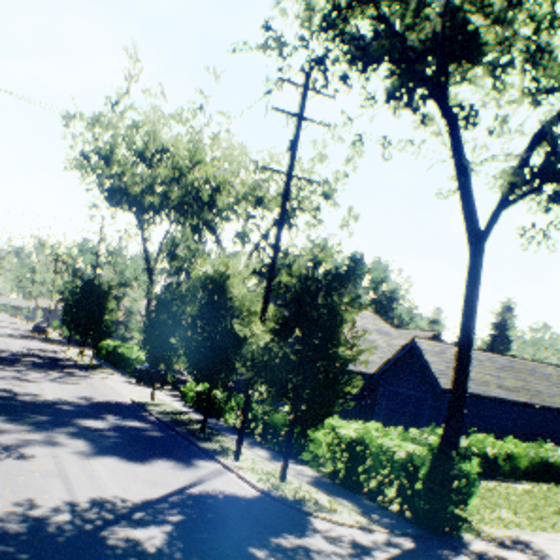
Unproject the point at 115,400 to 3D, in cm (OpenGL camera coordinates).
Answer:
(-825, -604, -2885)

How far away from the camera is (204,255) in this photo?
5786 cm

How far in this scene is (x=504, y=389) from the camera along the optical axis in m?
31.7

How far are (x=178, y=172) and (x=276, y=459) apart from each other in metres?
17.9

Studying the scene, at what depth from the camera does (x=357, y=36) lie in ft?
73.5

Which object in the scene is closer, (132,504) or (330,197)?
(132,504)

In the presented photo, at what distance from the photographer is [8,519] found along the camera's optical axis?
9713 mm

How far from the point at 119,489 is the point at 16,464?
2.73m

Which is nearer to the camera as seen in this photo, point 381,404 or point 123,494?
point 123,494

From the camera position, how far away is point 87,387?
1255 inches

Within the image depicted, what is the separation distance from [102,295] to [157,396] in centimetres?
1490

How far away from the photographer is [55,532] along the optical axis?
955 centimetres

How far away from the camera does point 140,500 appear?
12498 millimetres

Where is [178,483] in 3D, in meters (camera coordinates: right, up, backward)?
(-2.65, -5.28, -14.77)

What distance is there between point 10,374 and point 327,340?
2203cm

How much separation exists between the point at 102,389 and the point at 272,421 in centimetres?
1318

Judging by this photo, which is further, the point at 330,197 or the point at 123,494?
the point at 330,197

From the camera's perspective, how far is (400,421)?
106ft

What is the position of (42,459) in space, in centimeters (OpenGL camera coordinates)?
(-617, -460, -1442)

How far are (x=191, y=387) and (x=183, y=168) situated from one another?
11479 millimetres

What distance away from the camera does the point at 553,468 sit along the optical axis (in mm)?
28047

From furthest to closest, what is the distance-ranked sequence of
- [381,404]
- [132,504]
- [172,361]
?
[381,404] → [172,361] → [132,504]

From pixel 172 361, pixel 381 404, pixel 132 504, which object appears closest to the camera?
pixel 132 504
